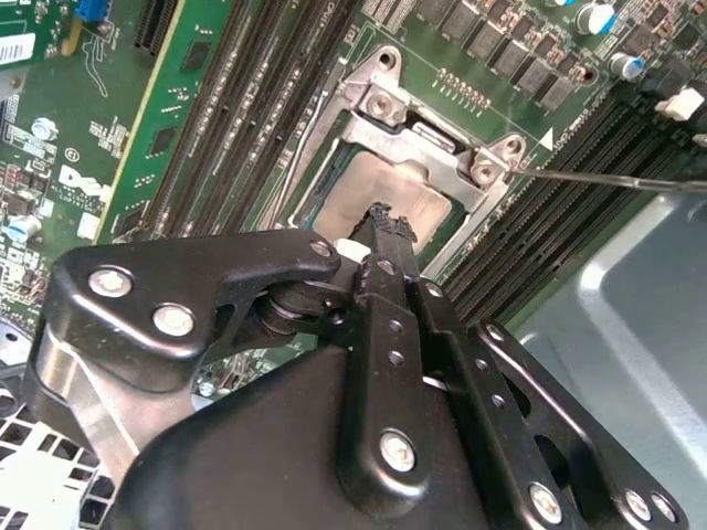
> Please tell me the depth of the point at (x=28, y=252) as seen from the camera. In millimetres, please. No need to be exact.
185 millimeters
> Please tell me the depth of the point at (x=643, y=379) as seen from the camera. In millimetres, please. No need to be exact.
148 millimeters
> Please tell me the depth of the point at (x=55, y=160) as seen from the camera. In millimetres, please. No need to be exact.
163 millimeters
